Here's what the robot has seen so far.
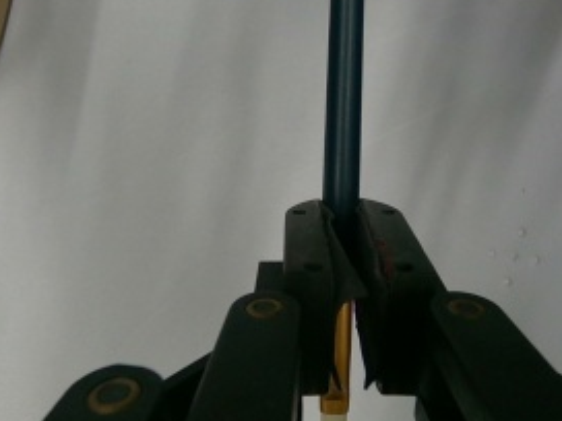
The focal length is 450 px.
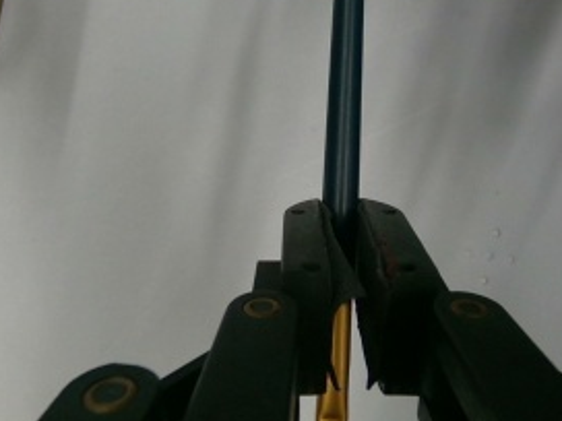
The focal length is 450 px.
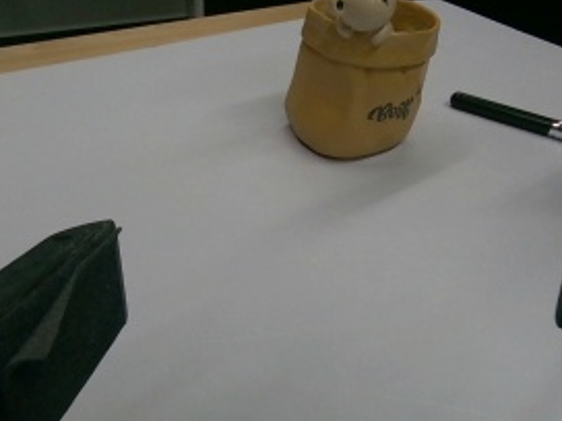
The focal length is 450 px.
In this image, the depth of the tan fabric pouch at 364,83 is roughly 24 centimeters.
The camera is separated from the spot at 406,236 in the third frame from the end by 9 centimeters.
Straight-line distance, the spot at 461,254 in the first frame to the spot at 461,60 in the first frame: 8 centimeters.
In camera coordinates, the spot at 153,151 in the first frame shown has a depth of 19 centimeters.
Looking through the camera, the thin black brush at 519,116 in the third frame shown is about 32 centimeters away.
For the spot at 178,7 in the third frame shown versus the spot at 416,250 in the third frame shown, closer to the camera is the spot at 416,250 in the third frame shown.
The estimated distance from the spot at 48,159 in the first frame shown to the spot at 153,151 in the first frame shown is 5 centimeters.
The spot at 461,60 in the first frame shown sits 17 centimeters from the camera.
